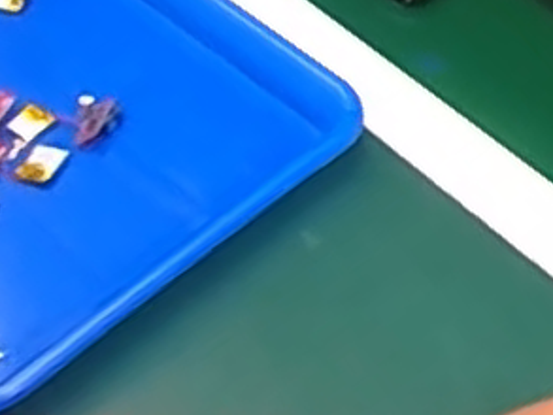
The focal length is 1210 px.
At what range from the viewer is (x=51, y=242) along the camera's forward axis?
22.78 inches

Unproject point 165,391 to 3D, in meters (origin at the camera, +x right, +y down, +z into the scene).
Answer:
(-0.048, 0.079, 0.525)

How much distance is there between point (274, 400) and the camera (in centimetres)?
53.1

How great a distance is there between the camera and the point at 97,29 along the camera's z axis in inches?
26.04

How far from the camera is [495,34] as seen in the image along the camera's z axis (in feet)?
2.151

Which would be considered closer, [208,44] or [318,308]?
[318,308]

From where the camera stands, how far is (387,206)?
0.578 m

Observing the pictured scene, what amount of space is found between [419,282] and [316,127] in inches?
3.53

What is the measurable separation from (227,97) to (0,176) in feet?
0.390

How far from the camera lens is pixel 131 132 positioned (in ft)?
2.004

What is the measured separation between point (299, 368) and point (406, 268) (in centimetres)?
7.0

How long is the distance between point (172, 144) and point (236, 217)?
0.248 feet

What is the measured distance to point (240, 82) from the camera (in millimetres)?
616

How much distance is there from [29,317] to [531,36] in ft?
0.992

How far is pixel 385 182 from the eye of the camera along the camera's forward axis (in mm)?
583

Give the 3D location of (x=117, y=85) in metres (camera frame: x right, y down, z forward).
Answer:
(-0.082, -0.063, 0.629)

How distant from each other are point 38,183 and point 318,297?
0.491 feet

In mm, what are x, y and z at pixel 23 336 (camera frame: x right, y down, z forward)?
(-112, 57, 542)

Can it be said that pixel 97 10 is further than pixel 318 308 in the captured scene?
Yes

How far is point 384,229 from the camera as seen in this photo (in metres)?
0.574
